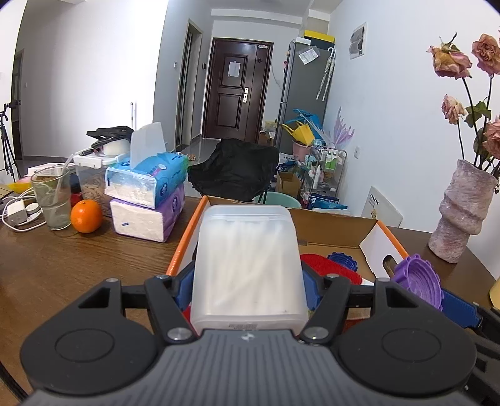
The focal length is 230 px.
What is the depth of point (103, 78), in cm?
205.7
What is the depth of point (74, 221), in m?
0.322
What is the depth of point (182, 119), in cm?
348.3
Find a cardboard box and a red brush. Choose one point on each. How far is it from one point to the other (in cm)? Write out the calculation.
Cardboard box: pixel (287, 184), depth ≈ 212.0 cm
Red brush: pixel (325, 267), depth ≈ 29.5 cm
Gap in the image plane ≈ 38.9 cm
Depth gap = 212.0 − 29.5 = 182.5 cm
Distance = √(gap in the image plane² + depth gap²) = √(38.9² + 182.5²) = 186.6 cm
